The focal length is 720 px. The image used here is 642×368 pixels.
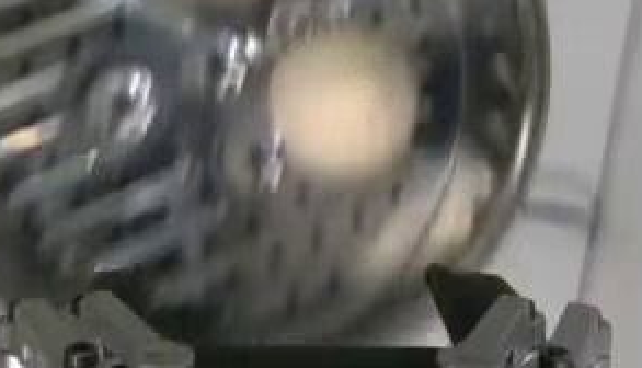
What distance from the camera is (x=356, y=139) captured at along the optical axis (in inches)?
13.51

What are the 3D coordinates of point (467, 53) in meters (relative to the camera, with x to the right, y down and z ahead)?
(0.071, -0.064, 0.354)

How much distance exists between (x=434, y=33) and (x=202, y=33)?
0.121m

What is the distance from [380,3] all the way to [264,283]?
0.161 m

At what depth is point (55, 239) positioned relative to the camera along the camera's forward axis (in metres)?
0.343

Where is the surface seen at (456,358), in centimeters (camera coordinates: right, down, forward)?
(2.8, 3.6, 16.0)

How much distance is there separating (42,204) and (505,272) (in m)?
0.364

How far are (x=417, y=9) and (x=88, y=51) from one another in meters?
0.175

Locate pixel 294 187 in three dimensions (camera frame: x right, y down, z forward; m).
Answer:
(-0.014, 0.001, 0.370)

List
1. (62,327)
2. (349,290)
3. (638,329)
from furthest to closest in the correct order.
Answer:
(638,329) → (349,290) → (62,327)

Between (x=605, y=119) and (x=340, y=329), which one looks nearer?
(x=340, y=329)

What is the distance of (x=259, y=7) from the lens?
1.209 feet

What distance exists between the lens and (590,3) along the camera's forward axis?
0.605 meters

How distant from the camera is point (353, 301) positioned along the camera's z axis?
36.5 centimetres

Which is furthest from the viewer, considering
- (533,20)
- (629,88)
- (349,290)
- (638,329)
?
(629,88)

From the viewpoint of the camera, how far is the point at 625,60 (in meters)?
0.611

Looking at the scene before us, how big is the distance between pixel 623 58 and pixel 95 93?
0.454m

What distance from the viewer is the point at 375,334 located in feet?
1.111

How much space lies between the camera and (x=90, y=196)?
348 millimetres

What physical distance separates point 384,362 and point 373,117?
0.187m

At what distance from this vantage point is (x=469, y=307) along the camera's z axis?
7.78 inches

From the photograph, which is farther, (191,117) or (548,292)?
(548,292)
